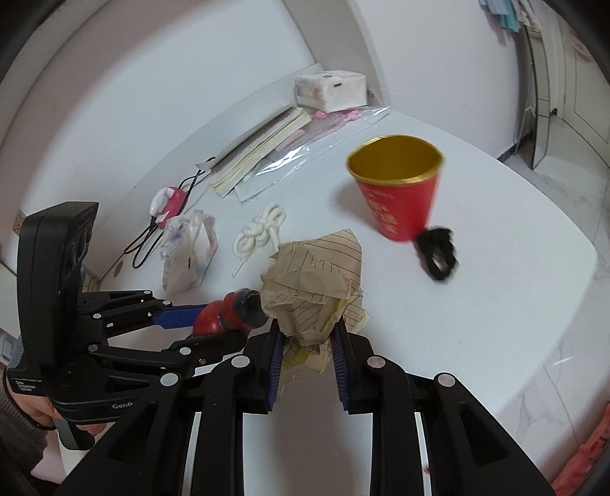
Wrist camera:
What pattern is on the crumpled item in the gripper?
It has thin dark lines running across it.
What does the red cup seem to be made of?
It seems to be made of paper.
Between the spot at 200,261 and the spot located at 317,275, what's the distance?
Close to 9.1 in.
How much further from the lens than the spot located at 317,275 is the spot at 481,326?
It's 1.3 in farther away.
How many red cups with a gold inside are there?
One
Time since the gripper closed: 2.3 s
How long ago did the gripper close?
The gripper closed 2.3 s ago.
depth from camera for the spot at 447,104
22.9 in from the camera.
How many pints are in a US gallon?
Eight pints
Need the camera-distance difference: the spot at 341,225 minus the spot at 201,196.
Roughly -7.0 in.
